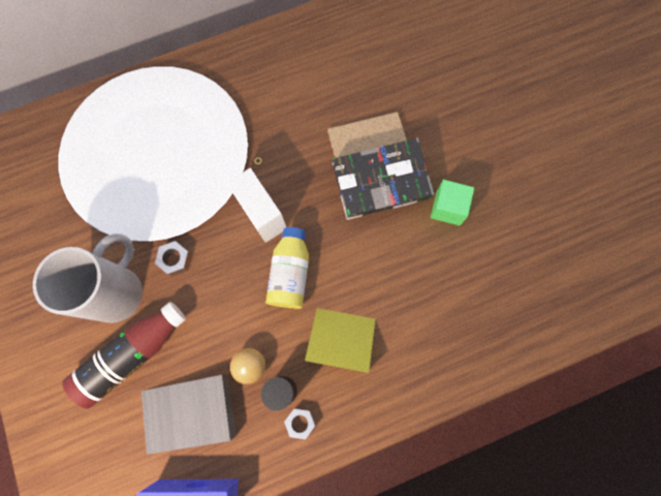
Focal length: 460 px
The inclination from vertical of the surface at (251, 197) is 90 deg.
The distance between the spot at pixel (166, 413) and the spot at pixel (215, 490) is 115 millimeters.
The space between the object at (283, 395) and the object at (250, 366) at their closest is 12 millimeters.
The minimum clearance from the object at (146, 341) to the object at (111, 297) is 20 millimeters.
